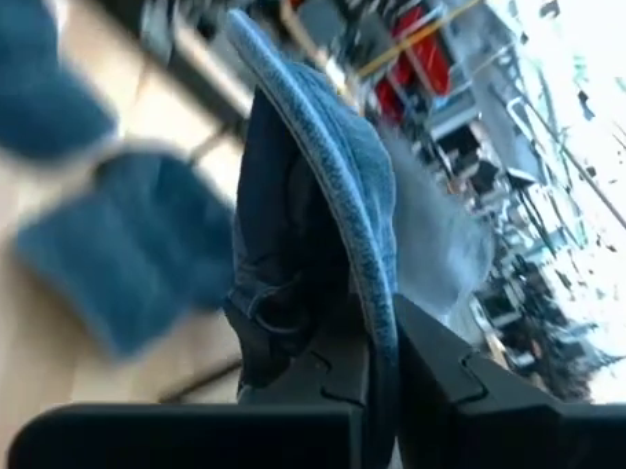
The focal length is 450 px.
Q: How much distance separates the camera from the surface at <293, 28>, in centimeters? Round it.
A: About 226cm.
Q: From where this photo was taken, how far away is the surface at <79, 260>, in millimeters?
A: It's roughly 328mm from the lens.
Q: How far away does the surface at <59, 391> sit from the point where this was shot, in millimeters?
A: Roughly 304mm.
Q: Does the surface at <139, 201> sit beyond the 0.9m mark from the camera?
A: no
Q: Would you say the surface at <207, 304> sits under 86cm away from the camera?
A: yes
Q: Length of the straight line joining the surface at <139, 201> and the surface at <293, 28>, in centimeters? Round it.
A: roughly 213cm
